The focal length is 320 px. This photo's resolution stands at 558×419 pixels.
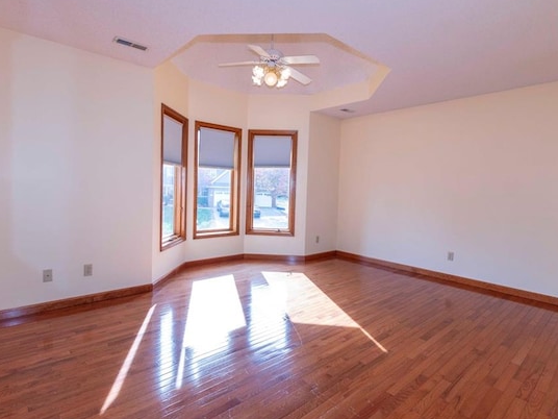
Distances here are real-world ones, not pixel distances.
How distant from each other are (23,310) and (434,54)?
4673 mm

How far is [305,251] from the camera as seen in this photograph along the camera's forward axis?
561cm

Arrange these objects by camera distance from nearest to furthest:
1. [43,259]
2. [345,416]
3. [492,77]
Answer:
[345,416] → [43,259] → [492,77]

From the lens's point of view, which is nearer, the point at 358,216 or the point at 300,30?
the point at 300,30

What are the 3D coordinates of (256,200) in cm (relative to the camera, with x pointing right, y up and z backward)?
(-40, 15, -565)

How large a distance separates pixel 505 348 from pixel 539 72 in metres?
2.96

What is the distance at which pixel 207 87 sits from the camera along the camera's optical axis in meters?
4.90

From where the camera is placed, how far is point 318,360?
242 centimetres

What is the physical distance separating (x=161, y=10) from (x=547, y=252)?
4.84 meters

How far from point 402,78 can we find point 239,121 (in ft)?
8.57

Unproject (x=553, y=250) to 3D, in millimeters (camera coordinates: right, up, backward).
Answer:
(3284, -494, -3850)

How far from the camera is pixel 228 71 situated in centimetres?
435

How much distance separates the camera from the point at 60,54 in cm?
311

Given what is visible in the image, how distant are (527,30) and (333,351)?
10.1ft

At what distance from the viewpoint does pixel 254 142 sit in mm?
5529

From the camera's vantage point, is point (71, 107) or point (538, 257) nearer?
point (71, 107)

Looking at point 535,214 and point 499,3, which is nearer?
point 499,3

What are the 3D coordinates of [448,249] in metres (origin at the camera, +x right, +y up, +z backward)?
(2.51, -0.60, -4.76)

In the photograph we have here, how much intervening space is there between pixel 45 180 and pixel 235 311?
2.27 metres

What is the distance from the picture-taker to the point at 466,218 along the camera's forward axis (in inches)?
180

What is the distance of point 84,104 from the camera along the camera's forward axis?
3275mm

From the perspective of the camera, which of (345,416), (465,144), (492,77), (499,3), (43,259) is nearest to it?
(345,416)

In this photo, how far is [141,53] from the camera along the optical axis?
10.7 ft
